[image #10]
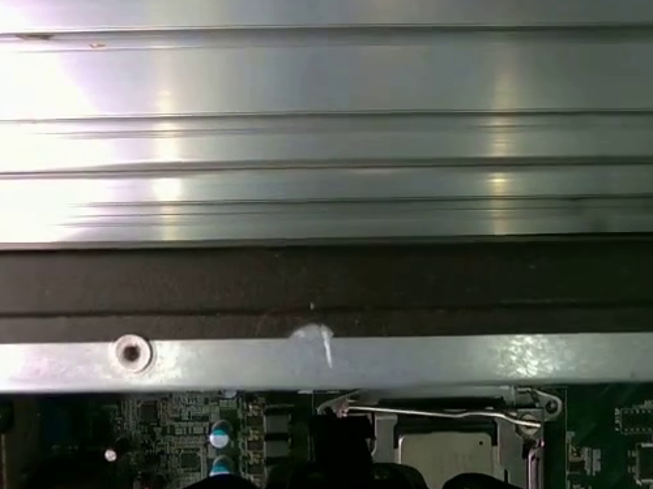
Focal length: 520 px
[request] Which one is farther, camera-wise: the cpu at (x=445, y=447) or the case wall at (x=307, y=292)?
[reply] the cpu
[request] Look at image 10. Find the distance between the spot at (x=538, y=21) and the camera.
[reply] 240 mm
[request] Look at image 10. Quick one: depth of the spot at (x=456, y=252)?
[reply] 67 mm
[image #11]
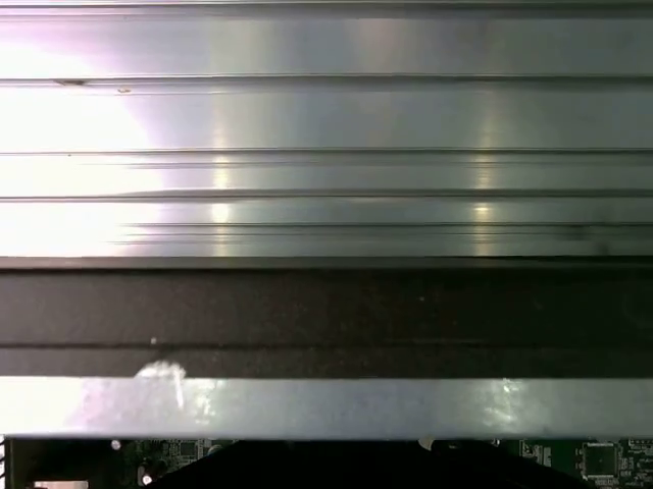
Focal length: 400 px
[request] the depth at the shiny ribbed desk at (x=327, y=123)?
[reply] 218 mm
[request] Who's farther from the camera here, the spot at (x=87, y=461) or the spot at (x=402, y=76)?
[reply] the spot at (x=402, y=76)
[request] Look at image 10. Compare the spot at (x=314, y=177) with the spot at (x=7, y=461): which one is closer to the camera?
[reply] the spot at (x=7, y=461)
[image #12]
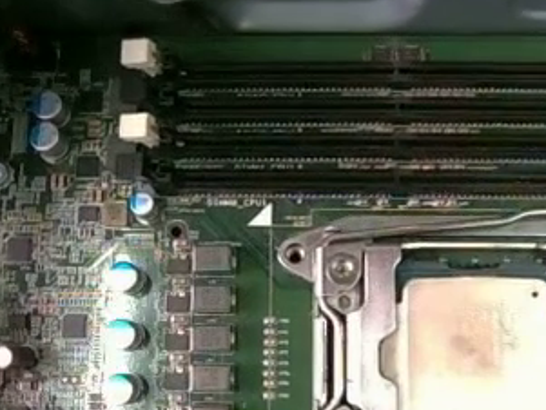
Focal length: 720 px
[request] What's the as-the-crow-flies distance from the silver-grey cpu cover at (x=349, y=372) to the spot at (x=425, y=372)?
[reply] 19 mm
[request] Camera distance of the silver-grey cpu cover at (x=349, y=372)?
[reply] 180 mm
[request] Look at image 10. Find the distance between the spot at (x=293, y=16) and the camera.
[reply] 234 mm
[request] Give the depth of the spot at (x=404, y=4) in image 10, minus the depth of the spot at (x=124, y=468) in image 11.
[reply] 44 mm
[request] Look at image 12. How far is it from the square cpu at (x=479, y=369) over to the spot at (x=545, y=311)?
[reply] 22 mm
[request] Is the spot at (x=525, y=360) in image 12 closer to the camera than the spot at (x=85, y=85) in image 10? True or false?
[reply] true
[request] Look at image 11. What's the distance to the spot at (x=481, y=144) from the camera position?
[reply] 217 mm
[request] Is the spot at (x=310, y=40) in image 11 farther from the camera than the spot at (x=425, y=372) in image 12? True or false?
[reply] true
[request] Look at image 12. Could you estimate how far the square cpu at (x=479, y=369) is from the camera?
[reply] 176 mm
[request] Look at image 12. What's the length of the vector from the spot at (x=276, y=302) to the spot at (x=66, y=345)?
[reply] 57 mm
